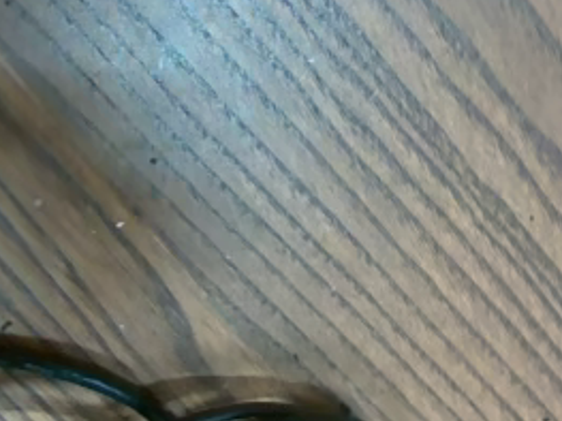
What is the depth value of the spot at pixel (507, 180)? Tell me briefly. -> The spot at pixel (507, 180) sits about 20.3 cm away.
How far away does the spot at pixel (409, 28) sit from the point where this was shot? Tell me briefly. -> About 17.6 cm.
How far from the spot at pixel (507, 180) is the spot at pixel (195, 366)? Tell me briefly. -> I get 10.0 cm.
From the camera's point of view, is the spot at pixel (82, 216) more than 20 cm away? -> nope
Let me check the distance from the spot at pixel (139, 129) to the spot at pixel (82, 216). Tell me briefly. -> About 2.4 cm, straight-line.
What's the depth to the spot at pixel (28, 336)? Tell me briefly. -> 15.7 cm.
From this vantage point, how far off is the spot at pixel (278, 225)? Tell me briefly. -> Looks like 17.7 cm.
